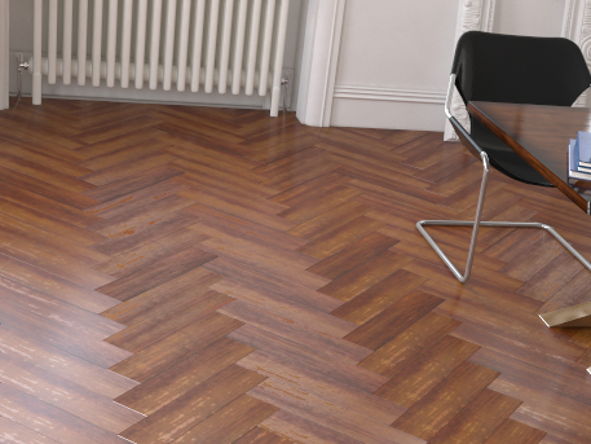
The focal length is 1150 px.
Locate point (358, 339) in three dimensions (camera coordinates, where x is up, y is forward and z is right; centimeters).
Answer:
(-41, 396, 22)

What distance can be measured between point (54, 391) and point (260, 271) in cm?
120

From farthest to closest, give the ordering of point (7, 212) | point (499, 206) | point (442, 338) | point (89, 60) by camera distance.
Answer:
point (89, 60)
point (499, 206)
point (7, 212)
point (442, 338)

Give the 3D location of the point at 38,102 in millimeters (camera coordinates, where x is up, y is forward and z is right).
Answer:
(605, 6051, -1319)

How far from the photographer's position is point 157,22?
6031mm

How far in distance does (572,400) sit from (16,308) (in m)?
1.89

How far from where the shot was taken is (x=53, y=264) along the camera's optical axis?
14.0 feet

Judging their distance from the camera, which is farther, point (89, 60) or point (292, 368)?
point (89, 60)

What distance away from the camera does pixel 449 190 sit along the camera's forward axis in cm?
555

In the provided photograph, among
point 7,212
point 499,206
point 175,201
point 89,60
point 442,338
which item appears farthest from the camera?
point 89,60

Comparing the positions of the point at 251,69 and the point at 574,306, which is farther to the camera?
the point at 251,69

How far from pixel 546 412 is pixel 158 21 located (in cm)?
327

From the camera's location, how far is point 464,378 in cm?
378

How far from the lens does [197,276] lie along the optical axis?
170 inches

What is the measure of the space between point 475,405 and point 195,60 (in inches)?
122

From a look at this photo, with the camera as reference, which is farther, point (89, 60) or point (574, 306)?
point (89, 60)

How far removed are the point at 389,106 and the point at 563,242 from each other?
1.64 m

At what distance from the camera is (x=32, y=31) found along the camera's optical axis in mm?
6105

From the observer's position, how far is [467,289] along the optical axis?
14.7 feet

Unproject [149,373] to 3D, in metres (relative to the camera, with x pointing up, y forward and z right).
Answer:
(-0.47, 3.59, -0.46)

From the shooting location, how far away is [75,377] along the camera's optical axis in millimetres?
3522

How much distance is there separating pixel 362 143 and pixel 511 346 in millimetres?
2263

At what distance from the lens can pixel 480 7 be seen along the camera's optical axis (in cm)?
615
